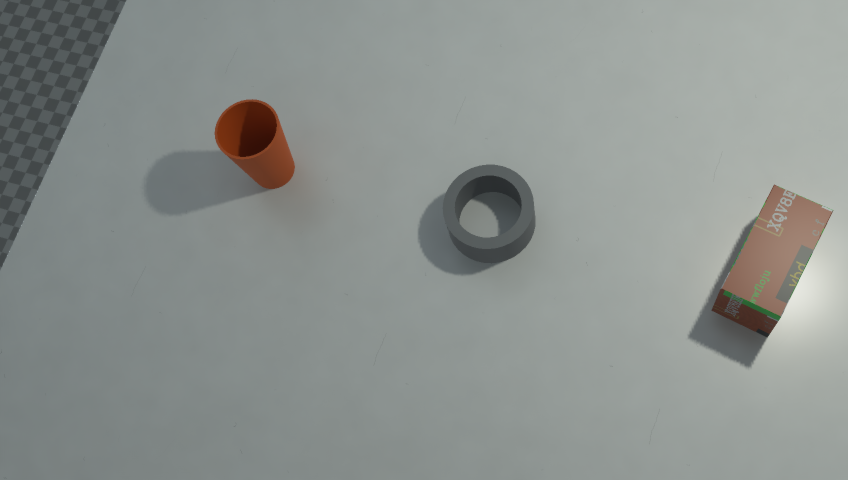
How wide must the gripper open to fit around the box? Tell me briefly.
The real-world width of the box is close to 6.4 centimetres.
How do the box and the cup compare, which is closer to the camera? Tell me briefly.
For the box versus the cup, closer to the camera is the box.
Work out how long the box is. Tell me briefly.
At full length, the box measures close to 14.9 centimetres.
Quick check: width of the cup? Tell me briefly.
The width of the cup is 11.5 centimetres.
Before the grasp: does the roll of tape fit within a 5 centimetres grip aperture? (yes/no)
no
